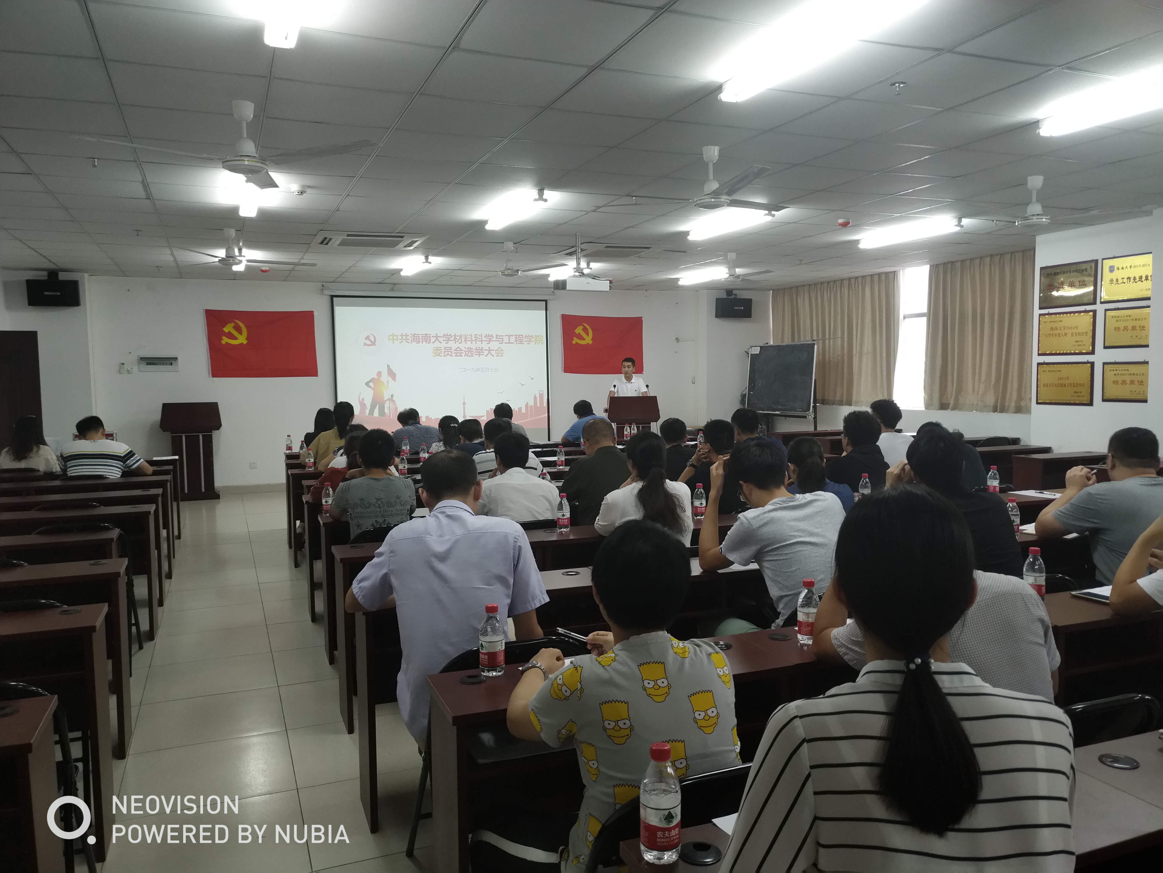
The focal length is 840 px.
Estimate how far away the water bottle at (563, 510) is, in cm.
421.0
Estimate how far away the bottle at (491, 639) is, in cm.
222.6
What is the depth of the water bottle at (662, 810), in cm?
134.8
